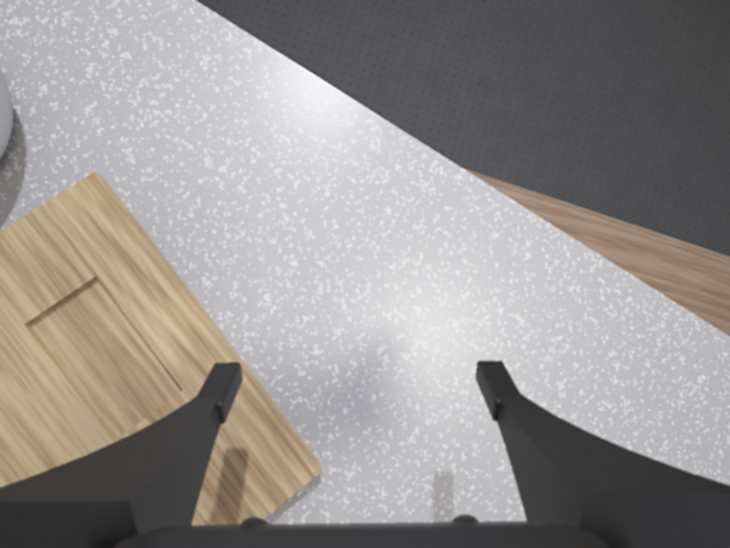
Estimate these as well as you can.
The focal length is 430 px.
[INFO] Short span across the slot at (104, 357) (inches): 1.3 inches
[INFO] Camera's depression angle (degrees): 81°
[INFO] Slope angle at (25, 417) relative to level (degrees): 0°
